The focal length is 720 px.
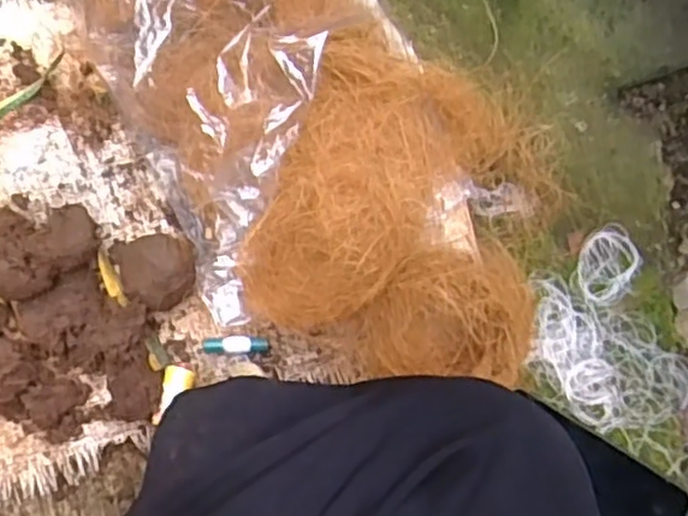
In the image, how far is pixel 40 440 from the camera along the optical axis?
625 millimetres

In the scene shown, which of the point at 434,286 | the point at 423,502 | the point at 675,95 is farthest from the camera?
the point at 675,95

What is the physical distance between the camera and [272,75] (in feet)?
2.083

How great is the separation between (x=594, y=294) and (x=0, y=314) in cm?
55.6

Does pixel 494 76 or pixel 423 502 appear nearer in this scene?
pixel 423 502

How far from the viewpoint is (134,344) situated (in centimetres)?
63.1

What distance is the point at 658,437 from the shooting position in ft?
2.274

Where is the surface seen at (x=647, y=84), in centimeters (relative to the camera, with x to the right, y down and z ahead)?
(32.5, -18.9, 80.4)

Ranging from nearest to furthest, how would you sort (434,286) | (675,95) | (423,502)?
(423,502)
(434,286)
(675,95)

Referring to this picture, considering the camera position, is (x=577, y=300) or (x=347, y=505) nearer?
(x=347, y=505)

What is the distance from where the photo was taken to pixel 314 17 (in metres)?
0.661

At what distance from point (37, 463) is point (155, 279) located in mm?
186

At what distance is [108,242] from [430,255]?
30.9 centimetres

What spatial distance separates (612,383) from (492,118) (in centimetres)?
26.1

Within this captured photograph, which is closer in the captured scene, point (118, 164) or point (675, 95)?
point (118, 164)

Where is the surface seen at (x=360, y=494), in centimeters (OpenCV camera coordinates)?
(0.7, 13.1, 42.5)

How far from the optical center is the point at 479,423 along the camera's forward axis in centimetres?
40.6

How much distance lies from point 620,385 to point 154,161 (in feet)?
1.591

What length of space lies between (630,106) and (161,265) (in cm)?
53.1

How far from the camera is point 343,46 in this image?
0.658 metres

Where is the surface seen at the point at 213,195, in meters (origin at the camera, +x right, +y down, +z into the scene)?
(-0.119, -0.057, 0.644)

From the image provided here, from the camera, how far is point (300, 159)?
685mm

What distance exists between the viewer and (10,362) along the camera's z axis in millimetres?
589
